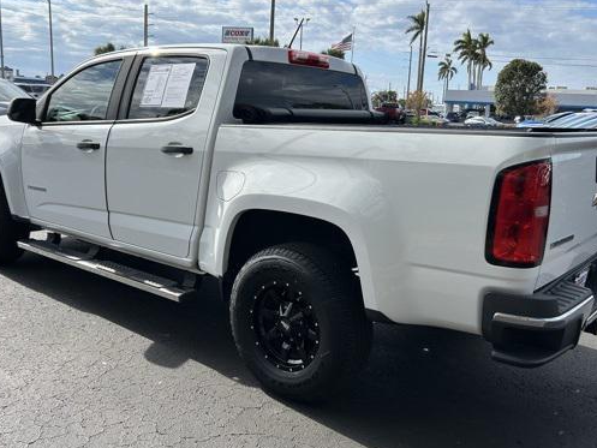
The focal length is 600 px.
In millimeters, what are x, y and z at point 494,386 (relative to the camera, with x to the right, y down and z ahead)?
(1180, 976, 3684)

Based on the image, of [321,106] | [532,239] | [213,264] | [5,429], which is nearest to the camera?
[532,239]

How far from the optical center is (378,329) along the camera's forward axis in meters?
4.49

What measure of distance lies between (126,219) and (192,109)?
3.10 ft

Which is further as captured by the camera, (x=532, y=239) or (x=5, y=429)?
(x=5, y=429)

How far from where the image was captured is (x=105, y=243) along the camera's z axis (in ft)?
14.3

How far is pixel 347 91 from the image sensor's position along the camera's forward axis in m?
4.63

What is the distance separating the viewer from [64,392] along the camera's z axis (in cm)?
338

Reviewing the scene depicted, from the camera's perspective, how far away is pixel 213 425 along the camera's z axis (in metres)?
3.11

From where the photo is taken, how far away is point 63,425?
3.05m

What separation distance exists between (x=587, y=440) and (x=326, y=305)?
1.51 metres

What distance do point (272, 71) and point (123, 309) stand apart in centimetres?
219

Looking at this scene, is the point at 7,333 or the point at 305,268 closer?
the point at 305,268

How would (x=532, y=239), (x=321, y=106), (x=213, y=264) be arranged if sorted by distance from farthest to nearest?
(x=321, y=106) → (x=213, y=264) → (x=532, y=239)

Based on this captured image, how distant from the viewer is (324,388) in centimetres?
312

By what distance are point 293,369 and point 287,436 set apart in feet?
1.19

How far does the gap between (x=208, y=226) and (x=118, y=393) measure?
1.06 m

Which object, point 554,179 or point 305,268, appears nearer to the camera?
point 554,179

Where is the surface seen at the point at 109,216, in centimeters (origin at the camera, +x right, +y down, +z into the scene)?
(-132, -5, 423)

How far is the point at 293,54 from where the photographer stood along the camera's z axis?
4072 millimetres

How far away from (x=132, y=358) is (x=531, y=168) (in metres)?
2.66

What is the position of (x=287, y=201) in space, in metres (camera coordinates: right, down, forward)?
(-0.06, -0.12, 3.11)

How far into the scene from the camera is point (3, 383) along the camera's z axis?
3.44 meters
